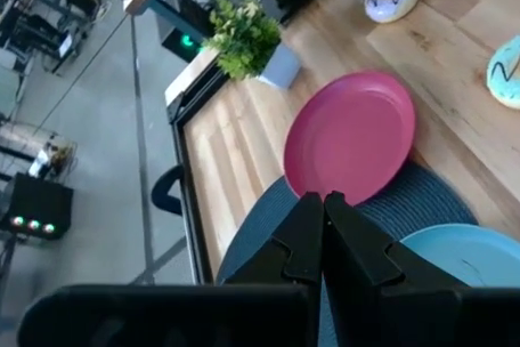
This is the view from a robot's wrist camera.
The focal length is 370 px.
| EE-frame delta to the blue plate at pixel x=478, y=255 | 16 cm to the right, 16 cm down, 19 cm forward |
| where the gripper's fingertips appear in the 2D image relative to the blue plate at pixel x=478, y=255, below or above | above |
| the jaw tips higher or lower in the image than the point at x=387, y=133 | lower |
